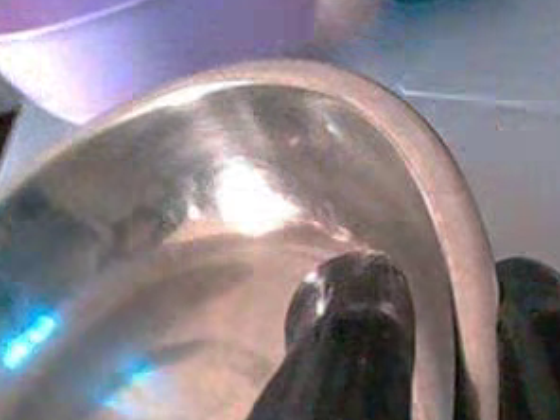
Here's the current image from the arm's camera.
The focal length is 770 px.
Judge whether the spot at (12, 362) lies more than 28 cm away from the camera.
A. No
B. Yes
A
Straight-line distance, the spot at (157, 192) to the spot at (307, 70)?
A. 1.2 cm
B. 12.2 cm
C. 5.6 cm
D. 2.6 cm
C
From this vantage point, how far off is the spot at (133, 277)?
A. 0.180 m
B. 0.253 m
A
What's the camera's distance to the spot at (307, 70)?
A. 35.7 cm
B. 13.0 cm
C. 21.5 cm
B
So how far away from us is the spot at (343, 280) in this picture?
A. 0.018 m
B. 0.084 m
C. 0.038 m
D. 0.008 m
B
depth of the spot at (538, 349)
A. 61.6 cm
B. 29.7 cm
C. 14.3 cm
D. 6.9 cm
D
